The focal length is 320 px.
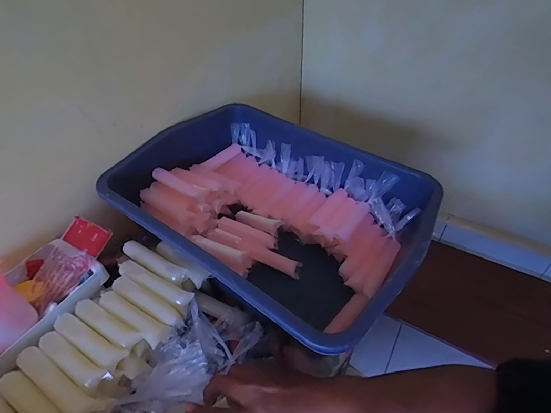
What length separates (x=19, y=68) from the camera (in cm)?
43.6

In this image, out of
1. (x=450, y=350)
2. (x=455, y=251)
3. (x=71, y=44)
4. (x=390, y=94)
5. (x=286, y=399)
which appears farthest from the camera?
(x=455, y=251)

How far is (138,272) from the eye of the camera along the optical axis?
480mm

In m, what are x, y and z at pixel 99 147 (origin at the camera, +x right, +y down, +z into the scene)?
(-0.286, -0.096, 0.528)

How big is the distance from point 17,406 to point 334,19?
92.6 cm

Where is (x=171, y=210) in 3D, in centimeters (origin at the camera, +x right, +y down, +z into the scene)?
(-18.5, 0.8, 57.8)

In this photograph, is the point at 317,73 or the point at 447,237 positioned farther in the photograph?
the point at 447,237

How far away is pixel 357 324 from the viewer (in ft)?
1.18

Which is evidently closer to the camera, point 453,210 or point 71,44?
point 71,44

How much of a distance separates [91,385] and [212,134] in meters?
0.49

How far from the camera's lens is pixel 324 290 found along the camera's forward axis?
542mm

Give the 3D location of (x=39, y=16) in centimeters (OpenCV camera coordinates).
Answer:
(-31.9, -25.7, 43.8)

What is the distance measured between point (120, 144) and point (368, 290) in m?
0.48

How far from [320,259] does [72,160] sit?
438mm

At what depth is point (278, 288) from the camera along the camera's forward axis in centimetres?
55.8

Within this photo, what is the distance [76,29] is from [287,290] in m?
0.52

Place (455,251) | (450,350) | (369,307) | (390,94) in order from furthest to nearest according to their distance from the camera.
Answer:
(455,251) > (450,350) > (390,94) > (369,307)

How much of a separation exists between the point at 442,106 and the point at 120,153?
2.310 ft

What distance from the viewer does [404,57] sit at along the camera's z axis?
636 mm

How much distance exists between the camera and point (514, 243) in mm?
1014

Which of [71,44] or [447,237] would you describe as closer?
[71,44]

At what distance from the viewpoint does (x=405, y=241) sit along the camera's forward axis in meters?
0.57

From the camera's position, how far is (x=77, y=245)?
472 mm
